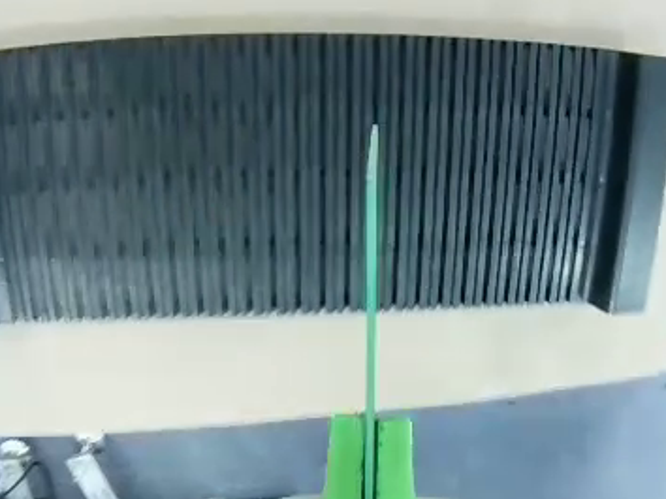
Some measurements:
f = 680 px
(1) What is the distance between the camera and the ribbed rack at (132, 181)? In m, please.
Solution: 0.398
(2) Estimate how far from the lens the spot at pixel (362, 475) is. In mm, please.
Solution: 121
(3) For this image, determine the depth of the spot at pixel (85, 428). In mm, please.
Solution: 475
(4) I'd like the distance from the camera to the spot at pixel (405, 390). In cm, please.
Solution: 49.5
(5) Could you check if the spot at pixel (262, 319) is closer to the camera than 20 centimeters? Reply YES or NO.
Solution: NO
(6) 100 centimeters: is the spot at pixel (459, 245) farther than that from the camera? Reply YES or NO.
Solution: NO
